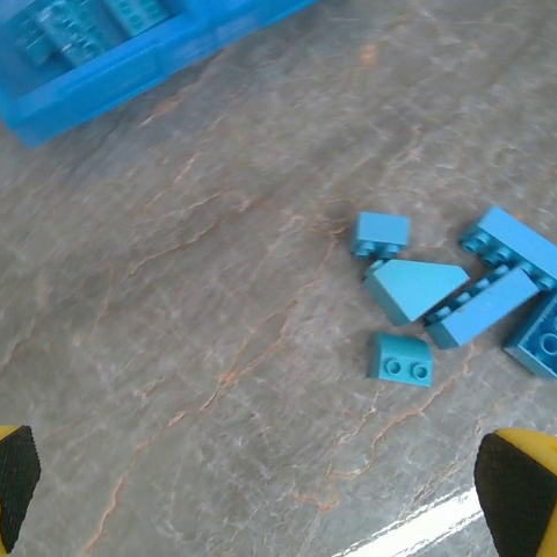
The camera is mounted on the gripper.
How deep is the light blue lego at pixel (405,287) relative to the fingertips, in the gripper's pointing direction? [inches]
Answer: around 7.3 in
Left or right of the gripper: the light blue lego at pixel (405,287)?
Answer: right
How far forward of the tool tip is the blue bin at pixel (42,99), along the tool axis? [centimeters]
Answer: around 24.1 cm
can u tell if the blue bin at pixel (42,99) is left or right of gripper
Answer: left
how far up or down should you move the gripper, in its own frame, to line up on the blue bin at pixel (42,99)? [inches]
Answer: 2.0 in up
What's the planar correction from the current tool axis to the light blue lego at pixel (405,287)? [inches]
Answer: 3.6 in to the right / 2.2 in down
